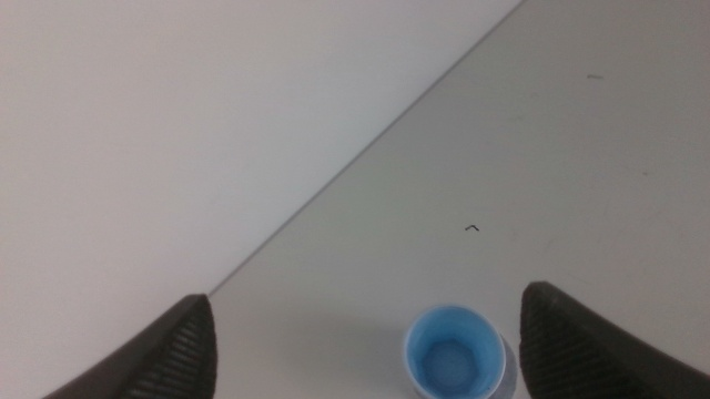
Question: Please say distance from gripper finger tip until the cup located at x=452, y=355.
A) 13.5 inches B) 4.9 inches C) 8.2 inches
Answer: A

